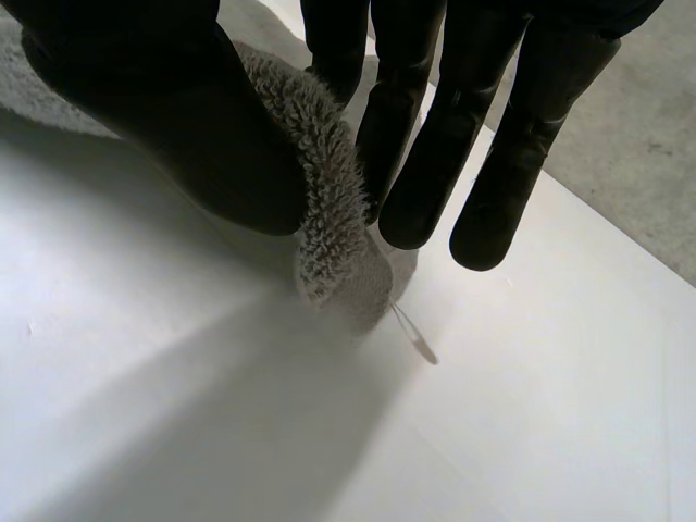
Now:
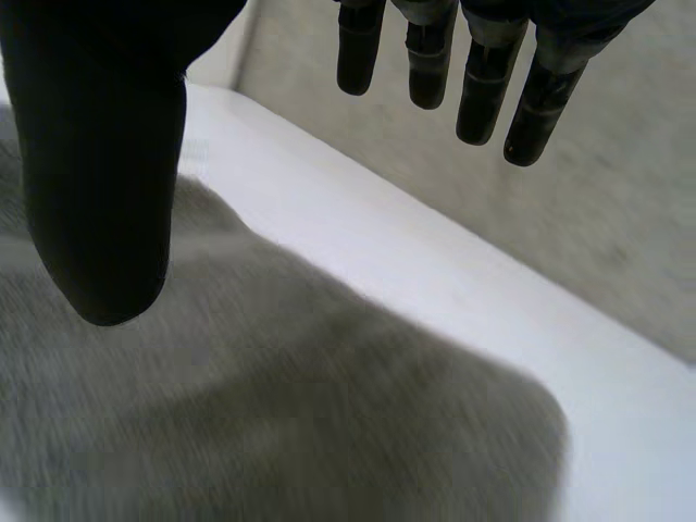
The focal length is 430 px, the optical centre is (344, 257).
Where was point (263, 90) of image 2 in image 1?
out of view
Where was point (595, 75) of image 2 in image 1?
out of view
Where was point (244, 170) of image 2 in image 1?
out of view
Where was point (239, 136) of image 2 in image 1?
out of view
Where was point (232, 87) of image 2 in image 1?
out of view
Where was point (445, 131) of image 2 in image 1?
out of view
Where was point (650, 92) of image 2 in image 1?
out of view
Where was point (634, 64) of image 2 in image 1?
out of view
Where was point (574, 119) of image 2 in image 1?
out of view
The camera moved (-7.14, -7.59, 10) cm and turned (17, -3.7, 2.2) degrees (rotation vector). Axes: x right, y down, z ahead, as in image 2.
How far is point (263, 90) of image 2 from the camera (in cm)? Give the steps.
Same point in image 1: out of view, so can't triangulate
Depth by eye: about 88.0 cm
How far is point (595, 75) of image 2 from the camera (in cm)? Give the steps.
Same point in image 1: out of view, so can't triangulate
Depth by eye: about 53.7 cm
